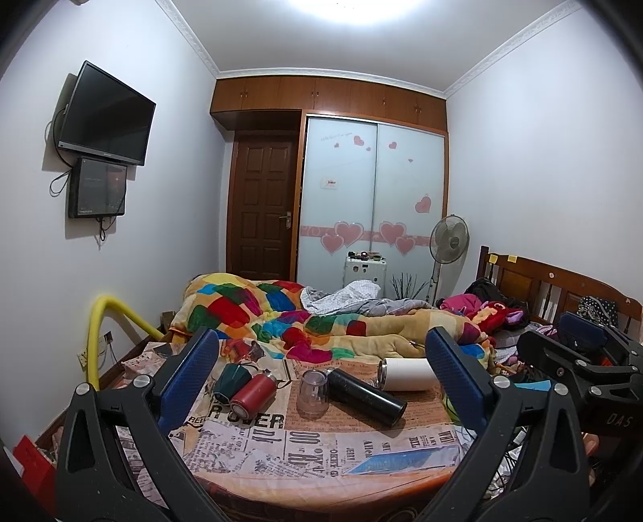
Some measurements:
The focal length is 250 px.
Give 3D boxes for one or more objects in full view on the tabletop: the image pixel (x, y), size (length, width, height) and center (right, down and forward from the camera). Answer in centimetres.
- red bottle: [246, 402], [12.4, 4.7, 5.9], [-13.9, 30.0, 46.7] cm
- black tumbler: [380, 405], [18.5, 3.9, 6.6], [8.8, 30.7, 46.7] cm
- clear glass cup: [312, 401], [6.3, 5.7, 8.5], [-2.0, 29.0, 47.6] cm

